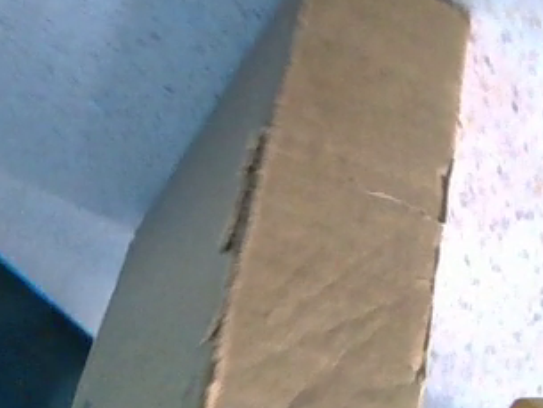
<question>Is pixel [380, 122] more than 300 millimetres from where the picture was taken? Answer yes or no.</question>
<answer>No.</answer>
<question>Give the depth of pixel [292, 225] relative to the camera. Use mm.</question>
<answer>161</answer>
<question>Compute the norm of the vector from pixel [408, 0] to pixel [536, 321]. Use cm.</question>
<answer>16.4</answer>
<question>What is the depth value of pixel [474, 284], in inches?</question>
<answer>12.2</answer>
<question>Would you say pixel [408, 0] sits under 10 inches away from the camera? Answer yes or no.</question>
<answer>Yes.</answer>
